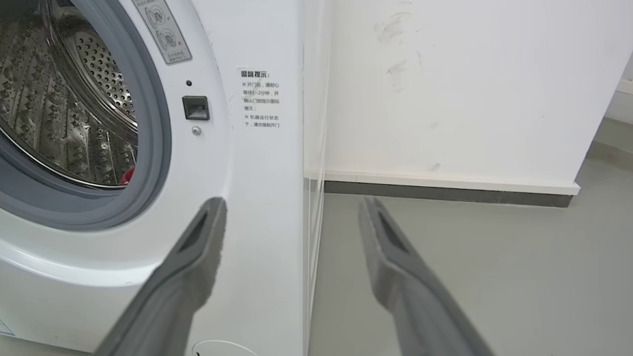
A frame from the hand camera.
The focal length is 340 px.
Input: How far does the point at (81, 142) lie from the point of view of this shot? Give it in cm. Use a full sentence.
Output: The depth of the point at (81, 142) is 65.1 centimetres.
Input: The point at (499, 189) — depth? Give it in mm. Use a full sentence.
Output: Relative to the camera, the point at (499, 189) sits at a depth of 954 millimetres.
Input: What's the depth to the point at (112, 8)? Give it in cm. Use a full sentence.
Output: Seen from the camera, the point at (112, 8) lies at a depth of 25.9 centimetres.
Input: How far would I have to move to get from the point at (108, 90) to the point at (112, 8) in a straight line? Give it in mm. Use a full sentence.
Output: From the point at (108, 90) to the point at (112, 8) it is 553 millimetres.
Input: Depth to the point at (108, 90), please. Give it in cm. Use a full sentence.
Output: The range from the camera to the point at (108, 90) is 71.6 centimetres.
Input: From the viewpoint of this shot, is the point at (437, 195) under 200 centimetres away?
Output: Yes.
